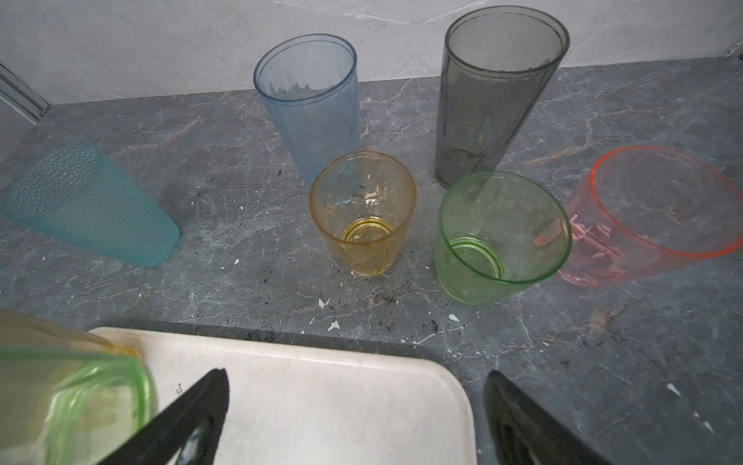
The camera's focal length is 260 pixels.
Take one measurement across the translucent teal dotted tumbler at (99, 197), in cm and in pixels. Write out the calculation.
Physical span ~ 7.7 cm
Endpoints: (80, 247), (113, 163)
Span in pixels = sqrt((113 - 80)**2 + (247 - 163)**2) = 90 px
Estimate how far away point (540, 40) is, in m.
0.20
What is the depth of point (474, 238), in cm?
26.6
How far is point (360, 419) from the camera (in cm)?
21.0
